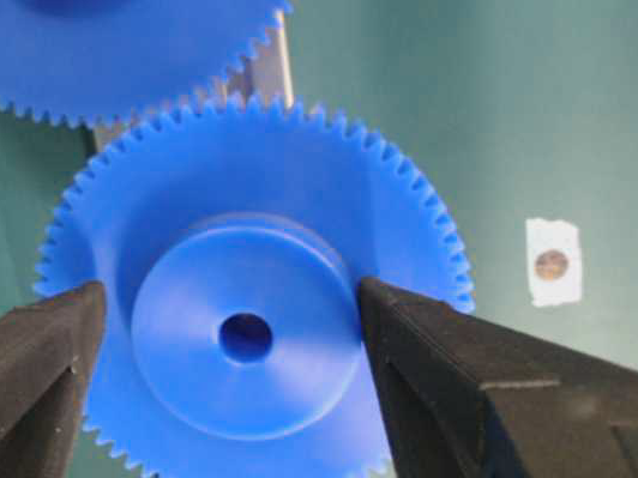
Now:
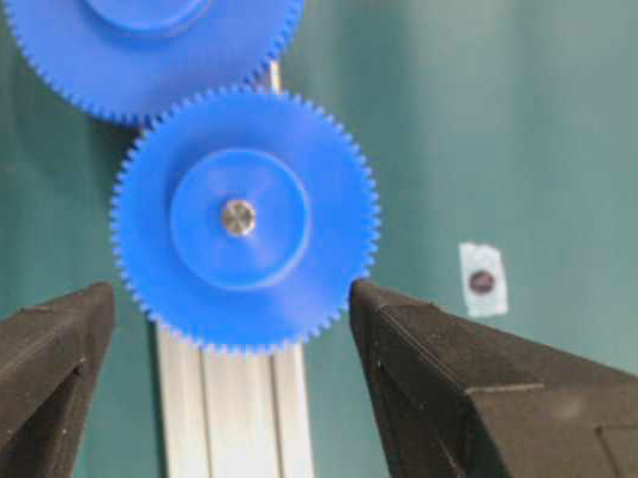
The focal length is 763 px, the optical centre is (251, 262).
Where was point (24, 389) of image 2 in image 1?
on the gripper
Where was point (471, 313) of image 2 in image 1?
[536, 301]
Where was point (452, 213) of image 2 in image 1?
[519, 181]
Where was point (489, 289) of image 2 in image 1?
[561, 272]
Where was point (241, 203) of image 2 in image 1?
hidden
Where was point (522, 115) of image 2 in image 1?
[623, 42]
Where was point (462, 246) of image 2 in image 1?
[529, 222]
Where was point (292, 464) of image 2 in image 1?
out of view
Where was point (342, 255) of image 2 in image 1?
hidden
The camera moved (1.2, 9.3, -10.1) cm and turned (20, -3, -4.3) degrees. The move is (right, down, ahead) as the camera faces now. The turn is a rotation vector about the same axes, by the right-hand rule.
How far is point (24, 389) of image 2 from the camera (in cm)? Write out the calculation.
In image 1: it moves with the camera, so can't triangulate
Depth by eye: about 11.3 cm
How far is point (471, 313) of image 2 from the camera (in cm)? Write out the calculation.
In image 1: (536, 301)
Lens distortion: small
With the camera's turn undone = (536, 301) rotated by (-20, 3, 4.3) degrees = (596, 615)
Parallax in y = 615 - 313 = 302 px
Pixels from centre = 615 - 262 = 353 px
Depth = (focal length * move down - pixels from centre * move ahead) / parallax = (763 * 9.3 - 353 * (-10.1)) / 302 = (7095.9 - (-3565.3)) / 302 = 10661.2 / 302 = 35.3 cm
